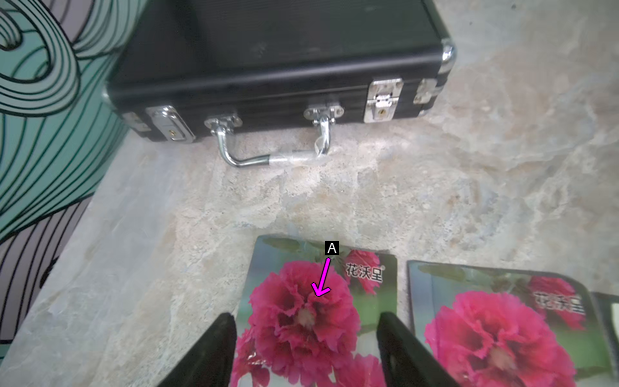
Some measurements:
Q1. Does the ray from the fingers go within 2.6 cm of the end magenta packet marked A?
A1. Nope.

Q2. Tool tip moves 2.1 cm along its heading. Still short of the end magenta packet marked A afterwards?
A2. Yep.

